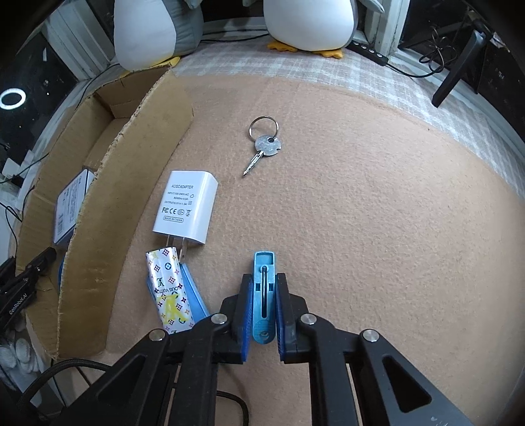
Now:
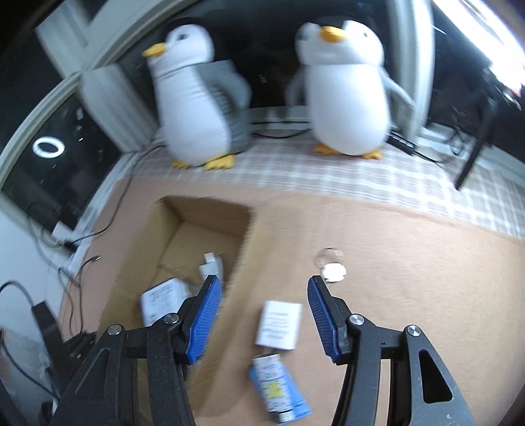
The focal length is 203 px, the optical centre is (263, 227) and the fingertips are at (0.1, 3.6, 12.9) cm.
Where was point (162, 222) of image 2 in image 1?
[91, 118]
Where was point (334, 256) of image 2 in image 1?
[269, 127]
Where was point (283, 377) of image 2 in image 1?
[182, 286]
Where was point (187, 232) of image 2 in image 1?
[114, 127]
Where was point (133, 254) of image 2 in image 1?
[56, 153]
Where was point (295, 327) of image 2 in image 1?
[200, 204]
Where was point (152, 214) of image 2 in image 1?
[82, 110]
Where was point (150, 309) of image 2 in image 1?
[60, 209]
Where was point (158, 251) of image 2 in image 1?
[83, 151]
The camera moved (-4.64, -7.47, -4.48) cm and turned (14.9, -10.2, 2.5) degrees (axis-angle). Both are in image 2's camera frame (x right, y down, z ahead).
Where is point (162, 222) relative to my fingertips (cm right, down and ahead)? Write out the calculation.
Match in image 1: (91, 118)
Lens distortion: too large to triangulate
Estimated depth ≈ 27.7 cm
Right of the camera ≈ -15.0 cm
Down from the camera ≈ -0.8 cm
Offset = (right, down, depth) - fingertips = (-15.0, -0.8, 27.7) - (0.1, 3.6, 12.9) = (-15.1, -4.4, 14.8) cm
Between the fingers? no
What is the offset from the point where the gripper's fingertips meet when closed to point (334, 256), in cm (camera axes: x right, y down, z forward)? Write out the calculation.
Match in image 1: (269, 127)
Lens distortion: too large to triangulate
Estimated depth ≈ 21.8 cm
Right of the camera ≈ 8.0 cm
Down from the camera ≈ 3.2 cm
Offset = (right, down, depth) - fingertips = (8.0, 3.2, 21.8) - (0.1, 3.6, 12.9) = (7.9, -0.4, 8.9) cm
Between the fingers? no
